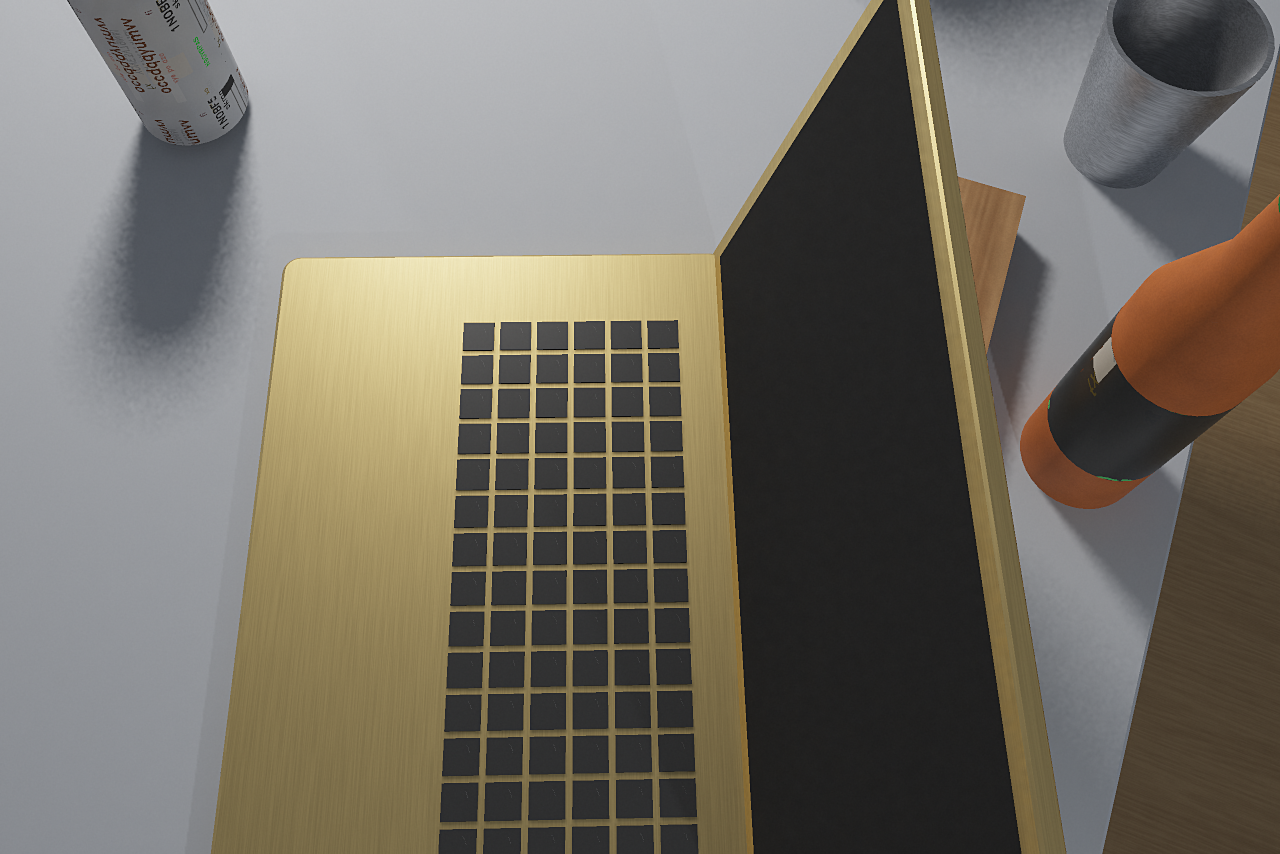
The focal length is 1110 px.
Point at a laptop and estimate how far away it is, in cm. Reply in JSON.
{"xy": [652, 532], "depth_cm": 53.0}
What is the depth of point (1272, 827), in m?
1.170
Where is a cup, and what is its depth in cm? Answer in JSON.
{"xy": [1150, 113], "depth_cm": 55.8}
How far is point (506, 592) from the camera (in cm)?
51.7
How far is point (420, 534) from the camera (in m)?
0.528
